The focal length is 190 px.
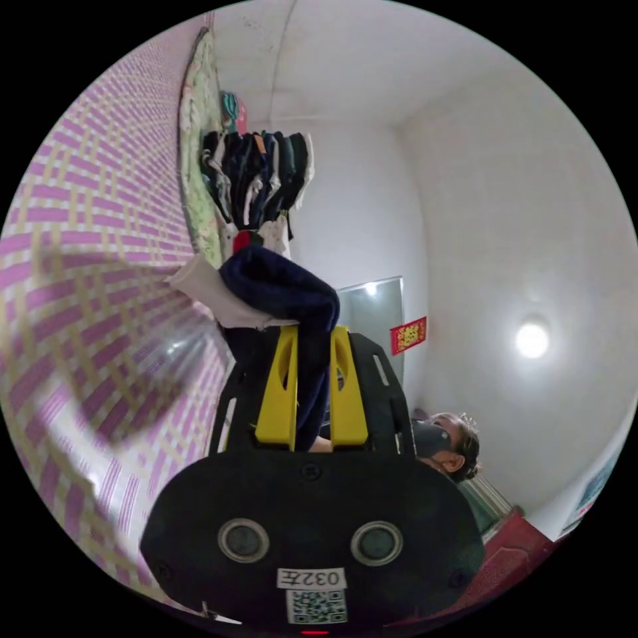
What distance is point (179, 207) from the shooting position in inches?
15.56

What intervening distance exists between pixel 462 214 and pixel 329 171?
1.664 metres

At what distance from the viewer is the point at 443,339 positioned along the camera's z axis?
103.35 inches

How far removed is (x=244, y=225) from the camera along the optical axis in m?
0.895

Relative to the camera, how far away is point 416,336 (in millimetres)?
2782

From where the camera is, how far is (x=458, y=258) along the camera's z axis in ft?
6.362

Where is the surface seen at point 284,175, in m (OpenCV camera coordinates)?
(-0.172, -0.682, 0.677)

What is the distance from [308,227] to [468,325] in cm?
242.1

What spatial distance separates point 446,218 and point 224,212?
250.4cm

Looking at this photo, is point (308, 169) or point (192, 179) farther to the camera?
point (308, 169)

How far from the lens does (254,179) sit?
65.5cm

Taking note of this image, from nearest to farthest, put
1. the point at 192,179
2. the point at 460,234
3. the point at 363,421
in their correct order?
the point at 363,421
the point at 192,179
the point at 460,234

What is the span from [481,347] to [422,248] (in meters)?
1.626

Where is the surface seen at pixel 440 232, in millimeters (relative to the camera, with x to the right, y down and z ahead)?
(1605, -1259, 2040)

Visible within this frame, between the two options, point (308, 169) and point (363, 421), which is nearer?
point (363, 421)

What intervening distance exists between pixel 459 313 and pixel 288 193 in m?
2.557

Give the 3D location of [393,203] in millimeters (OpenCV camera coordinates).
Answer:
(942, -1599, 2046)

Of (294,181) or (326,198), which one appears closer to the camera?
(294,181)

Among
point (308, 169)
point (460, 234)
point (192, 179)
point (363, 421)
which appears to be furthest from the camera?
point (460, 234)

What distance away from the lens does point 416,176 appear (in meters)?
1.943

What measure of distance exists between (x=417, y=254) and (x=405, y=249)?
24.5 centimetres

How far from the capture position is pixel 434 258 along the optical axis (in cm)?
233.3

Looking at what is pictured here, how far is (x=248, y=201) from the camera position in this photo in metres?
0.778
